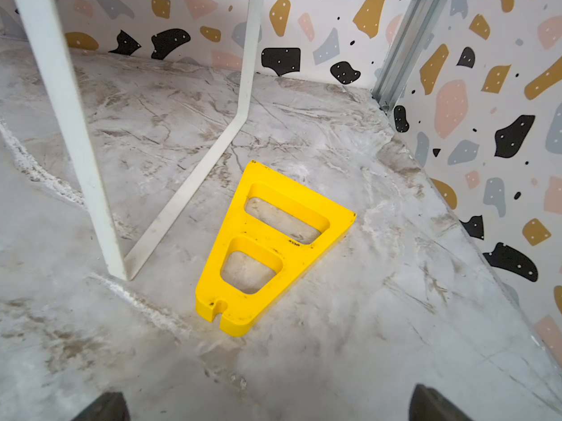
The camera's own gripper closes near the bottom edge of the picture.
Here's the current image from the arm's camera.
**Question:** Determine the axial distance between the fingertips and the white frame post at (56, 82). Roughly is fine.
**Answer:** That'd be 0.04 m.

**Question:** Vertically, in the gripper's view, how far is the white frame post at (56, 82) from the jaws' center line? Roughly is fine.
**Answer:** Approximately 0.09 m up.

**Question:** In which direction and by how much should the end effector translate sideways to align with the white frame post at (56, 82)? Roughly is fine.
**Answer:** It's 0.07 m to the left.

